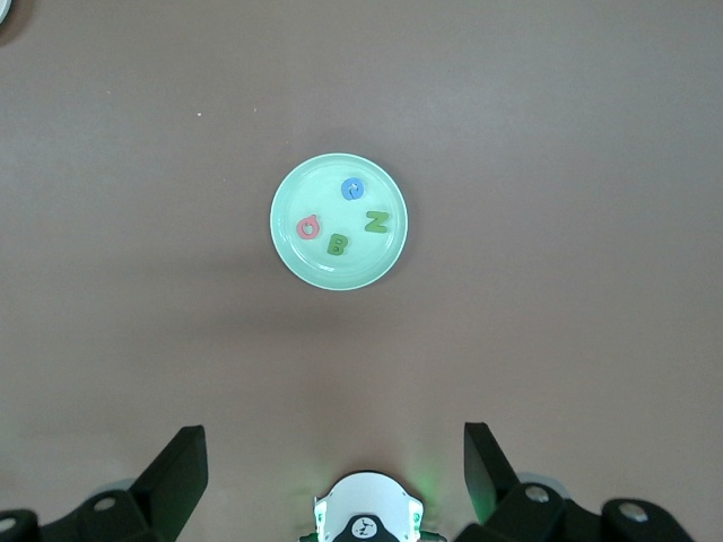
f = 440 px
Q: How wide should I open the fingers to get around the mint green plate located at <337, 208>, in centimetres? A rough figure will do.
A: 20 centimetres.
